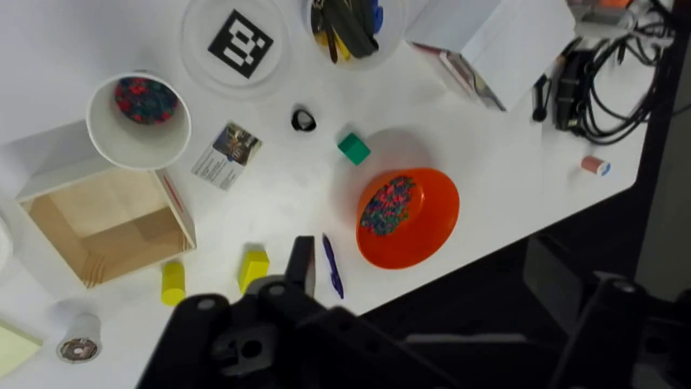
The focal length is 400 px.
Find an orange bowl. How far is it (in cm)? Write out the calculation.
Location: (426, 241)
Endpoints: (357, 218), (458, 218)
Size in the image = 458 - 357 = 101 px
Physical size: about 16.1 cm
Depth = focal length * physical size / size in the image = 400 * 16.1 / 101 = 63.8 cm
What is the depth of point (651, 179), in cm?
229.5
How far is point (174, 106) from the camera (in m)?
0.45
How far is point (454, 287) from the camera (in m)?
2.08
